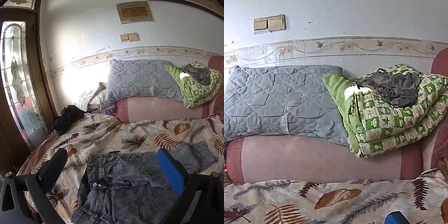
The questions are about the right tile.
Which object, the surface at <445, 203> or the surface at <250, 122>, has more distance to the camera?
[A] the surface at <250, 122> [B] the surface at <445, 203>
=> [A]
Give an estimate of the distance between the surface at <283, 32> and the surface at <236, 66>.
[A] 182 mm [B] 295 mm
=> [B]
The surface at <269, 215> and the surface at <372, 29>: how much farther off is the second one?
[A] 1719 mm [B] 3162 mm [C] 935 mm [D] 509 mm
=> [D]
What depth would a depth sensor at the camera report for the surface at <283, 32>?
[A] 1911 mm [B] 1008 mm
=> [B]
